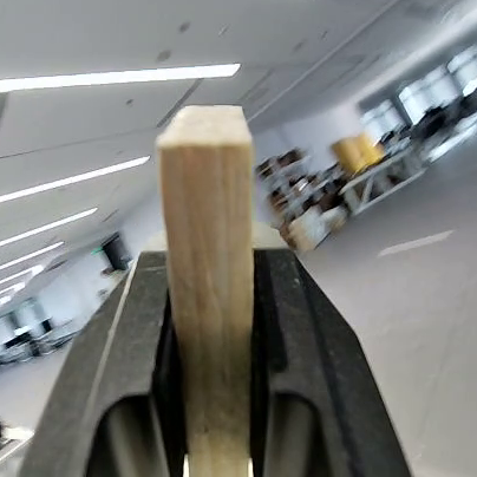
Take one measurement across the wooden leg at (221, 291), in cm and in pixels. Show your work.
True span ≈ 1.5 cm
Endpoints: (169, 291), (253, 291)
Apparent span = 253 − 169 = 84 px
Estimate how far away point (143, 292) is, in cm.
7.0
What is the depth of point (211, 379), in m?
0.068
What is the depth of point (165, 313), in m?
0.067
